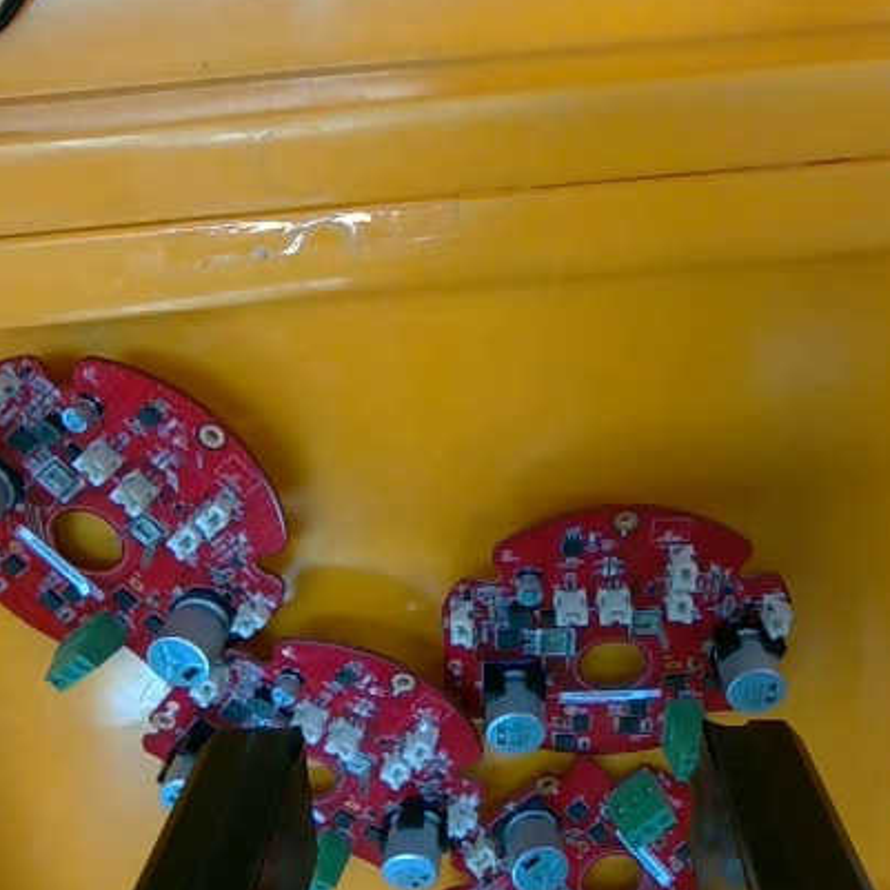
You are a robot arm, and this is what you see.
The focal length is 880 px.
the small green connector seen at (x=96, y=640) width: 1 centimetre
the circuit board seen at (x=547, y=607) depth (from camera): 23 centimetres
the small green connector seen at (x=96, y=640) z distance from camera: 23 centimetres
